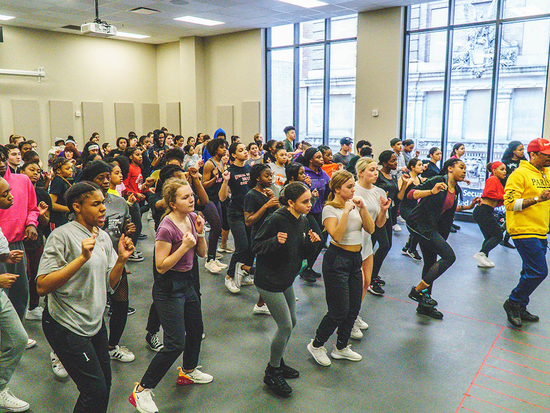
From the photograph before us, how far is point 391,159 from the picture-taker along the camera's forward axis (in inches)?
206

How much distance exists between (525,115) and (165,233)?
28.3 ft

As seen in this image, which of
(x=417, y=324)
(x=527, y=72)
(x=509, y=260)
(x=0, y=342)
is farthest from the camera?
(x=527, y=72)

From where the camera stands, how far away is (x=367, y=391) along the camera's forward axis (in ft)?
11.1

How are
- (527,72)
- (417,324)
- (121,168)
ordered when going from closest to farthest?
1. (417,324)
2. (121,168)
3. (527,72)

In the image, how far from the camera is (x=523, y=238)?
4.40 meters

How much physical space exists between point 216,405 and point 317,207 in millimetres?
2868

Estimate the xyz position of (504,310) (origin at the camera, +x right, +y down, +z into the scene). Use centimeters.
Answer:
(245, 111, 493)

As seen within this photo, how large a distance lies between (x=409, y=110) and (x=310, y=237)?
8.17m

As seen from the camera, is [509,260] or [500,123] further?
[500,123]

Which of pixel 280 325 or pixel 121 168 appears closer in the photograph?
pixel 280 325

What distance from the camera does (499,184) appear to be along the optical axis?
6380mm

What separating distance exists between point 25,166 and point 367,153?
184 inches

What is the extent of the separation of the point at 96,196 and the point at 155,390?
166cm

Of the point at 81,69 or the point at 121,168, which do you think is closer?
the point at 121,168

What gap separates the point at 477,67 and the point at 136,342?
28.7 feet

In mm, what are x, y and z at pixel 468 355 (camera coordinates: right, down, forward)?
(1653, 1277, 3942)

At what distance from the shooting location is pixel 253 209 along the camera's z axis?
15.0 feet

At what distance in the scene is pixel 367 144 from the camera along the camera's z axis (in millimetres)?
8498

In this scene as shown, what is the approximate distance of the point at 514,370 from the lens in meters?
3.72

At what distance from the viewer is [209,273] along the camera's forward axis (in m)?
6.08

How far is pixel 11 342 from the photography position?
2.87 m

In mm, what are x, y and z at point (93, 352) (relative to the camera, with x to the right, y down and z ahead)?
(-955, 766, 2391)
